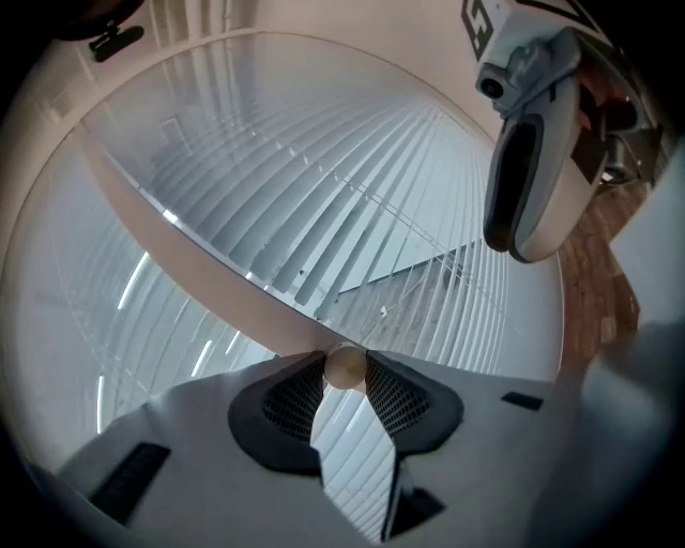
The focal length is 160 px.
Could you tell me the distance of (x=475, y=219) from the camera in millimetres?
230

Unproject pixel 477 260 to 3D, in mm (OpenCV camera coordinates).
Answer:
(207, -19, 207)

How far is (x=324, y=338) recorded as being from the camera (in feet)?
0.36

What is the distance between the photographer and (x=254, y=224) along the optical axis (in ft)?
0.43

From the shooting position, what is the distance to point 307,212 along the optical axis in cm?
14.8

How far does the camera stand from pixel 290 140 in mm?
163

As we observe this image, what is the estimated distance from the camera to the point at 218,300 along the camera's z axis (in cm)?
8.5

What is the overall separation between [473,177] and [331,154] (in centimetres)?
32.8

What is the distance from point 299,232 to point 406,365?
0.422 ft

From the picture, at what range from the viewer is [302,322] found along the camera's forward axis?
9.6cm

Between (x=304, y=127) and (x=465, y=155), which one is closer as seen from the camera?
(x=304, y=127)

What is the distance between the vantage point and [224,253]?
0.12 meters

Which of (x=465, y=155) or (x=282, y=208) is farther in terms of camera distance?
(x=465, y=155)

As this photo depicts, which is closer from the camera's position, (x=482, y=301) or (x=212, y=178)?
(x=212, y=178)

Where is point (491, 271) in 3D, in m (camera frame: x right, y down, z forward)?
(0.247, -0.002, 0.214)

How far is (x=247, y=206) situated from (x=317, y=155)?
0.10 metres

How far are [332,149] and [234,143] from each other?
0.12 m

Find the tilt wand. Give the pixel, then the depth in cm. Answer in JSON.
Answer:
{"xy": [346, 368], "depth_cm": 9.5}
